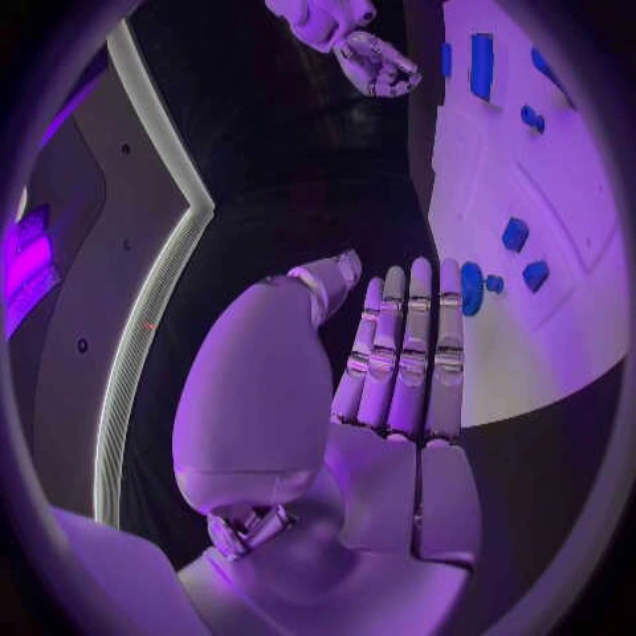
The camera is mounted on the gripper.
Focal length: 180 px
Checking: how far is the point at <471, 229> from the knob located at <472, 286>?
(A) 0.068m
(B) 0.119m

(A)

Camera-to-point at <444, 186> range?
(A) 0.255m
(B) 0.157m
(C) 0.059m
(D) 0.097m

(A)

Depth estimate for the knob located at <472, 286>, please.
(A) 0.398m
(B) 0.085m
(C) 0.184m

(C)

Find the distance between the point at <468, 229> and the point at <468, 244>.
(A) 0.017m
(B) 0.031m
(C) 0.055m

(A)

What is the distance between the point at <476, 310> and the point at <448, 248>, measured point to point?
(A) 0.793m
(B) 0.436m
(C) 0.239m
(D) 0.132m

(D)

